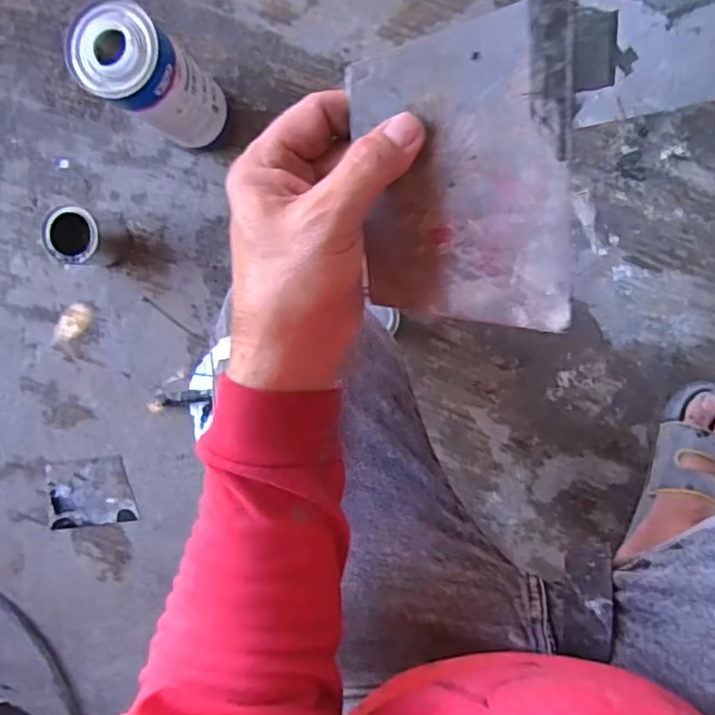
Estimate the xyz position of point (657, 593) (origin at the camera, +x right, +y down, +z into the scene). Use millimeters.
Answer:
(196, 154, 391)

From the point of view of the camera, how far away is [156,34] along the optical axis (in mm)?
518

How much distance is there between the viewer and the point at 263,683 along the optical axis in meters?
0.32

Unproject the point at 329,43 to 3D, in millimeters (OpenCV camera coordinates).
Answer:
(-32, -363, 686)

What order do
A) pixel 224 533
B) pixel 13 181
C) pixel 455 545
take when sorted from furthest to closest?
pixel 13 181 → pixel 455 545 → pixel 224 533

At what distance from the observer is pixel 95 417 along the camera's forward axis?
30.63 inches

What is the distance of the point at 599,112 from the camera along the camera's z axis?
0.833 ft

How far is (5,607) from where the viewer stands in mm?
822

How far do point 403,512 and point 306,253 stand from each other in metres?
0.25

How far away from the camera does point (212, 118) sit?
65.8 cm

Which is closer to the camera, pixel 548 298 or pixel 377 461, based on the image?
pixel 548 298

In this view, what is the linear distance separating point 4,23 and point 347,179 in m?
0.71

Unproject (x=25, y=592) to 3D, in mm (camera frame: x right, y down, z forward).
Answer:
(-450, 318, 817)

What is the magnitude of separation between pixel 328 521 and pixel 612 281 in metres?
0.52

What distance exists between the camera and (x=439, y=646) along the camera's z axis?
0.42m

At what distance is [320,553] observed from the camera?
32.2cm

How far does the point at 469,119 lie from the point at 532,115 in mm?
27

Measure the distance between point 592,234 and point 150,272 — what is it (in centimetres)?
53.4

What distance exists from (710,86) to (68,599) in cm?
88.6

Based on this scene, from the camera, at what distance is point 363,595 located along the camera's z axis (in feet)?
1.41

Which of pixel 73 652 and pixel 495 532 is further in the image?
pixel 73 652

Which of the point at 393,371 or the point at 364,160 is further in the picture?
the point at 393,371

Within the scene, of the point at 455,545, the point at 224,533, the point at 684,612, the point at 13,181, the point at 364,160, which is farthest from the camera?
the point at 13,181
